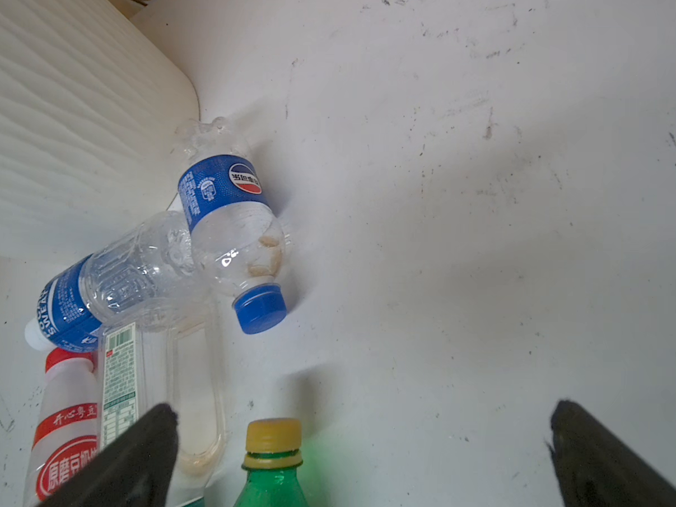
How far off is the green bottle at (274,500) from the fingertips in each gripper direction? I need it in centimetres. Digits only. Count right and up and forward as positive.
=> (-4.5, -11.7, 4.6)
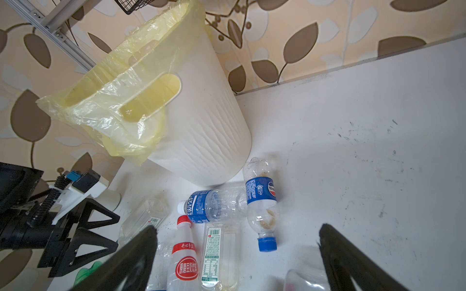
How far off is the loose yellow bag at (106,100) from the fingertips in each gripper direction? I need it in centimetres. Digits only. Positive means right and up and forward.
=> (-15.7, 4.3, 13.0)
